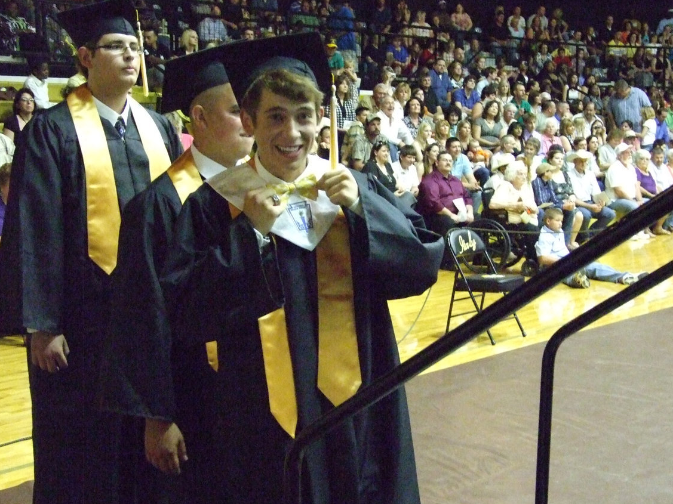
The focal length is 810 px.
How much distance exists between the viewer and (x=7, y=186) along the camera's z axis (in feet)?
16.5

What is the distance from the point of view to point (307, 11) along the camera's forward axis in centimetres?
1213

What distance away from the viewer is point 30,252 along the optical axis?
87.5 inches

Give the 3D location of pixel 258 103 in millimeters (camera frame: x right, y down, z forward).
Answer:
(-164, -312, 1702)

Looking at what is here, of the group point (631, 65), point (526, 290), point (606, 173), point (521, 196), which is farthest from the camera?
point (631, 65)

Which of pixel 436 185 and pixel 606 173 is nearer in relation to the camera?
pixel 436 185

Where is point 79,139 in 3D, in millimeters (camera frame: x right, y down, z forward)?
(-743, -326, 2343)

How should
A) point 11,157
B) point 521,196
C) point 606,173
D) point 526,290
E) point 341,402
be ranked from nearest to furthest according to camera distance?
point 526,290 < point 341,402 < point 11,157 < point 521,196 < point 606,173

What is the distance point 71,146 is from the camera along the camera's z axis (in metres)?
2.34

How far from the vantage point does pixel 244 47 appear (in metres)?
1.79

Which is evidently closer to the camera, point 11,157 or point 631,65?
point 11,157

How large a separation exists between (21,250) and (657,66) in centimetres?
1623

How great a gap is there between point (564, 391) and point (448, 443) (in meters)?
0.90

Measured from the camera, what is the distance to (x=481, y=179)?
357 inches

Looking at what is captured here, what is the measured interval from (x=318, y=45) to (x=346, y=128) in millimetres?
7097

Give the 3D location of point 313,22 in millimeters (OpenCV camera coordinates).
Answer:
(-343, -3376, 11969)

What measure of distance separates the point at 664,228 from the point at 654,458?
773cm

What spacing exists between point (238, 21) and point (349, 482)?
9.84 m

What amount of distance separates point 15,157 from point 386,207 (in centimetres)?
119

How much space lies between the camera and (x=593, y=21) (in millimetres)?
18669

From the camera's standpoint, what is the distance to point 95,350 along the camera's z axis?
2.27m

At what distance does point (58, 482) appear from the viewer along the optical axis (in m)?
2.31

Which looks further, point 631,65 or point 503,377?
point 631,65
